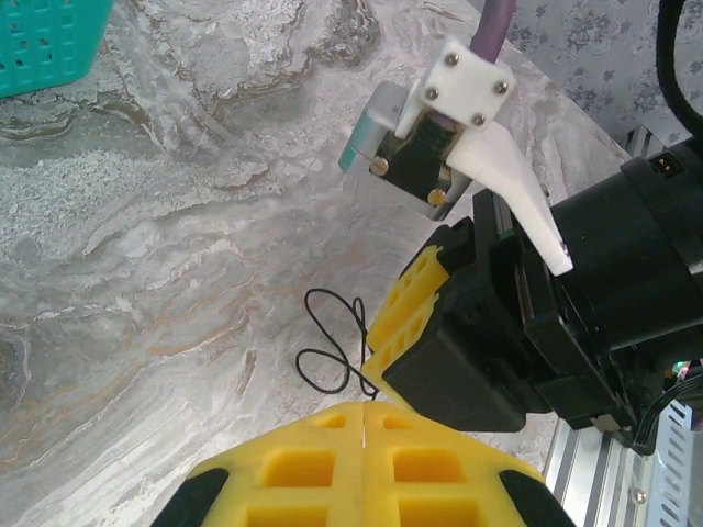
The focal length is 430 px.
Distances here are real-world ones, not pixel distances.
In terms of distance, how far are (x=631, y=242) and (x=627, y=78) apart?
512mm

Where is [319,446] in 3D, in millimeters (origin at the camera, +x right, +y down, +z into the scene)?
(-6, 30, 71)

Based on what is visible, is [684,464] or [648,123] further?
[648,123]

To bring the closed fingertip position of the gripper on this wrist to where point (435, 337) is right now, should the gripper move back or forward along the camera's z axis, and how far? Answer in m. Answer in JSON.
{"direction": "forward", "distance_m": 0.050}

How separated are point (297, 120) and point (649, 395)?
34.5 cm

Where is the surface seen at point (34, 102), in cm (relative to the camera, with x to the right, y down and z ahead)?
(-17.9, -9.0, 23.6)

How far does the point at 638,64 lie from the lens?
505 mm

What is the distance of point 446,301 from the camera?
0.490ft

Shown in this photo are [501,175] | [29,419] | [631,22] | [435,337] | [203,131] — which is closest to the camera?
[501,175]

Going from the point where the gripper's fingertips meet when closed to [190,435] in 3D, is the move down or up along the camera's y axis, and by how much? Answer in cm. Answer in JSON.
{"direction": "down", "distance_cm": 4.8}

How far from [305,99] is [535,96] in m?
0.275

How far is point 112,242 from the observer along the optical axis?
0.226 m

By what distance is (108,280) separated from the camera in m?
0.218

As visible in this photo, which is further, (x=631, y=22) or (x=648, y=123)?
(x=648, y=123)

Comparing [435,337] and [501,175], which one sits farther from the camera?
[435,337]

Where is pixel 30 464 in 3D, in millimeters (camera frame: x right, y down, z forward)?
(-137, 84, 179)

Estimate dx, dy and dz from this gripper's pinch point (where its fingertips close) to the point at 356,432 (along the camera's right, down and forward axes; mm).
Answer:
(-1, -6, -17)

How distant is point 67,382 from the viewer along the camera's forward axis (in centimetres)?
19.5

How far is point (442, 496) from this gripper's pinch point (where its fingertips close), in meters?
0.036

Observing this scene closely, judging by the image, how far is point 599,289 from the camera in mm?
136

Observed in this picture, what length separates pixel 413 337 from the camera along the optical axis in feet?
0.525

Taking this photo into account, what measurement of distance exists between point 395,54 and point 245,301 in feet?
0.896

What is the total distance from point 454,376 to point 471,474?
0.090 metres

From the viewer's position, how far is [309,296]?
0.262 metres

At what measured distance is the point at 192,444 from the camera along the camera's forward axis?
0.207 m

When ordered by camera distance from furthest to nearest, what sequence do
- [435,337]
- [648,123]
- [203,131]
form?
[648,123] → [203,131] → [435,337]
